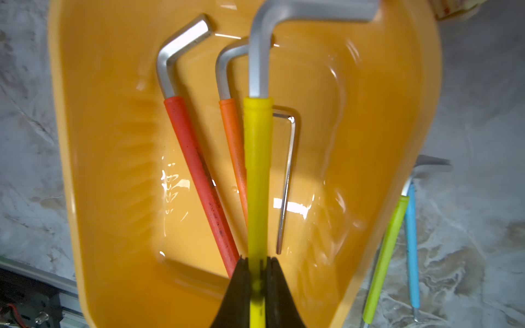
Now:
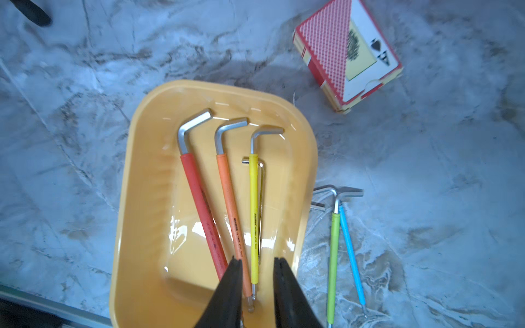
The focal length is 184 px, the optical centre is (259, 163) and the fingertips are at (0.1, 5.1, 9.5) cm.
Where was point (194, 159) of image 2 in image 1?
[188, 107]
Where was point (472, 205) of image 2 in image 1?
out of view
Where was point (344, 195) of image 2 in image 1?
[420, 169]
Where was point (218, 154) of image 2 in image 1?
[223, 98]
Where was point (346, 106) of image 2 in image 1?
[471, 2]
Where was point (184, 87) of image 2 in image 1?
out of view
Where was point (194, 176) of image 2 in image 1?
[187, 134]
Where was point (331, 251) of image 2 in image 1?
[385, 244]
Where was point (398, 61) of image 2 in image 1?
out of view
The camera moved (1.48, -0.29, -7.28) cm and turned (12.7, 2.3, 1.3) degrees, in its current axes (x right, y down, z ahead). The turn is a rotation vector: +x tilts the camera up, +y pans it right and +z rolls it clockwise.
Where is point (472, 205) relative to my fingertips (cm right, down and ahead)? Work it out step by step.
Same point in image 1: out of view, so can't triangulate
Depth by eye ≈ 19.4 cm
Right of the camera ≈ 22.6 cm
Down from the camera ≈ 4.2 cm
From the fingertips = (right, down, depth) - fingertips = (22.6, 4.2, 19.4) - (0.1, 5.1, 9.5) = (22.5, -0.9, 9.9) cm
Between the fingers? no
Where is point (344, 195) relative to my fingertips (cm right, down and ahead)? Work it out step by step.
Same point in image 1: (420, 169)
Lens distortion: small
Corrected for the turn = (420, 169) rotated by (-12.7, -2.3, -1.3) degrees = (412, 206)
Disparity in x = 412 - 344 = 68 px
Pixels from centre = 412 - 259 = 153 px
Depth = (focal length * move right - pixels from centre * move ahead) / disparity = (184 * 1.48 - 153 * (-7.28)) / 68 = (272.32 - (-1113.84)) / 68 = 1386.16 / 68 = 20.4 cm
Right of the camera ≈ 9.4 cm
Down from the camera ≈ 3.3 cm
From the fingertips = (right, down, depth) - fingertips = (9.4, 3.3, 20.4) - (0.1, 5.1, 9.5) = (9.3, -1.8, 10.9) cm
Between the fingers? no
